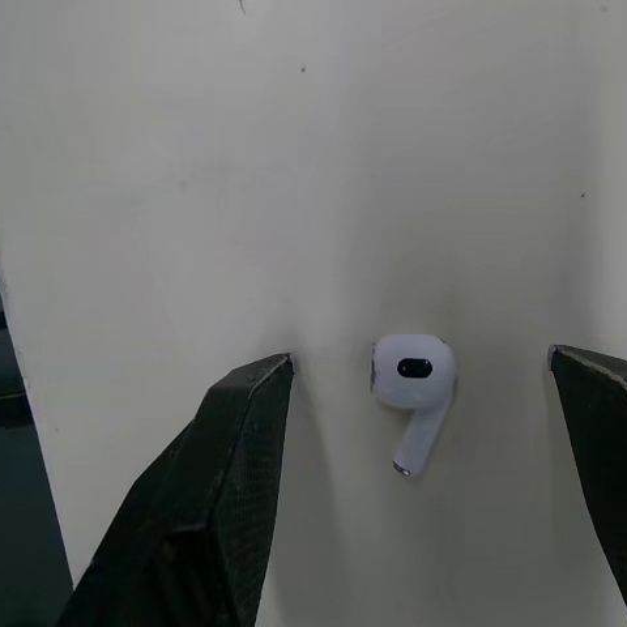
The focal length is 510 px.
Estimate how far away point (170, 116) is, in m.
0.097
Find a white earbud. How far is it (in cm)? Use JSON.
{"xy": [414, 366], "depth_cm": 10.3}
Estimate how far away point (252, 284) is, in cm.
10.3
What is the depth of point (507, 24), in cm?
9.5
